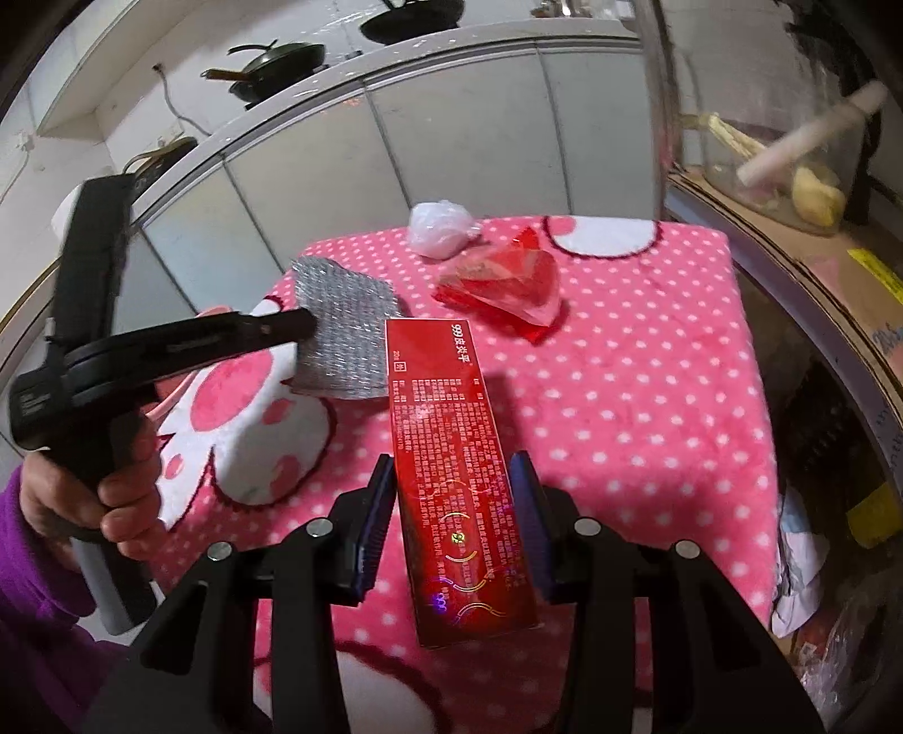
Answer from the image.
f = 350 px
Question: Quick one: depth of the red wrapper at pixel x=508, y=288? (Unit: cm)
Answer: Around 19.8 cm.

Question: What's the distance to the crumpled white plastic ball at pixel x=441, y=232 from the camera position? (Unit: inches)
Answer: Around 11.9 in.

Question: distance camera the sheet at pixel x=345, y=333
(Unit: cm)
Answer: Around 21.9 cm.

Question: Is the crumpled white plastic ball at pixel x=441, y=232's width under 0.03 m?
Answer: No.

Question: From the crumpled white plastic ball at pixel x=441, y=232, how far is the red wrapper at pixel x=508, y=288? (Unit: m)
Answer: Around 0.140 m.

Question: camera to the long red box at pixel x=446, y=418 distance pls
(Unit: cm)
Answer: Around 12.6 cm.

